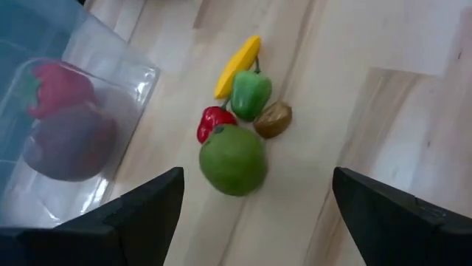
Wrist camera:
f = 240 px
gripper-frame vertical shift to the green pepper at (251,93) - 0.9 inches up
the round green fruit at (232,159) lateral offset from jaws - 0.5 inches left
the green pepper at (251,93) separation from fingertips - 3.3 inches
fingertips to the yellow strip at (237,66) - 0.4 inches left / 1.6 inches up / 4.3 inches forward
